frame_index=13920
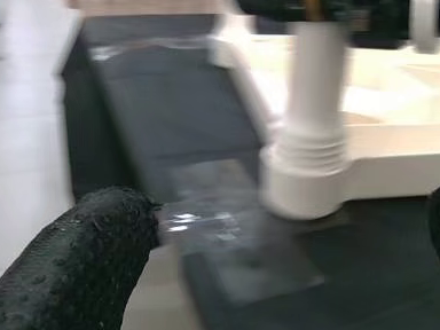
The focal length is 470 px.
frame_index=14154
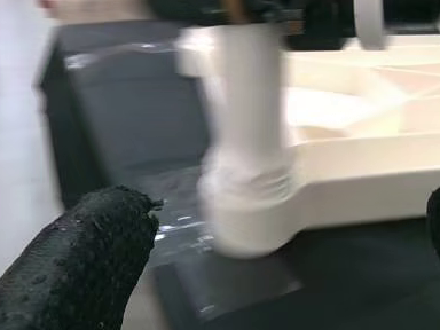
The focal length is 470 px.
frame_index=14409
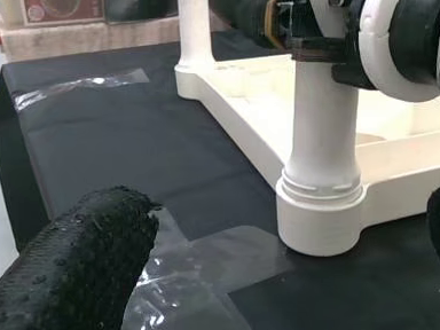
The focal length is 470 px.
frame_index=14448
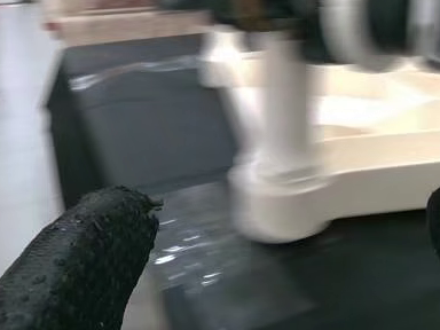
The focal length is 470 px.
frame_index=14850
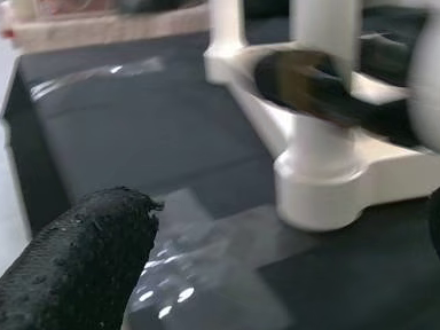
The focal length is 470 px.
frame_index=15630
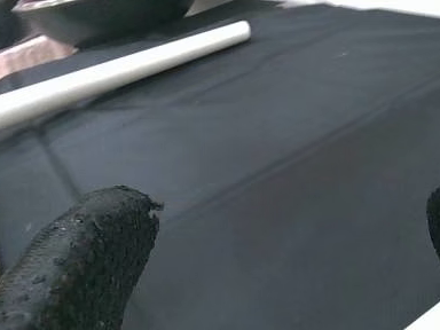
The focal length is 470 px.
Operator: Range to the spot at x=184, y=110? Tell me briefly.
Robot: Looks like 0.530 m.
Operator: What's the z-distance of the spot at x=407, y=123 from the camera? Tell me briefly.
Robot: About 0.391 m from the camera.
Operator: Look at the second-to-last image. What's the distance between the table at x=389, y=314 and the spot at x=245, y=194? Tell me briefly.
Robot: roughly 0.136 m
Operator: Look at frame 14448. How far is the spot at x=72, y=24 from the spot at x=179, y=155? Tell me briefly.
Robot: roughly 0.837 m
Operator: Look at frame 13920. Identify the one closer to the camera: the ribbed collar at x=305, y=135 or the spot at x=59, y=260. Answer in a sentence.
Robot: The spot at x=59, y=260 is closest.
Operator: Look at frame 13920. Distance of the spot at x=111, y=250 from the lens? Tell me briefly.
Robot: Somewhere near 0.079 m.
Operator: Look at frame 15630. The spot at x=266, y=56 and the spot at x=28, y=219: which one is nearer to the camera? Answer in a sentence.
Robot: The spot at x=28, y=219 is the nearer one.
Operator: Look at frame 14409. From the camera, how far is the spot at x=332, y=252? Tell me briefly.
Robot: Somewhere near 0.273 m.
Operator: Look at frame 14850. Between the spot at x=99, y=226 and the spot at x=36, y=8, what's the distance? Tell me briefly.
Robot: 1.161 m
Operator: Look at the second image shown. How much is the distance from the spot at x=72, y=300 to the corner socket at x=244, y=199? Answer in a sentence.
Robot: That's roughly 0.188 m.
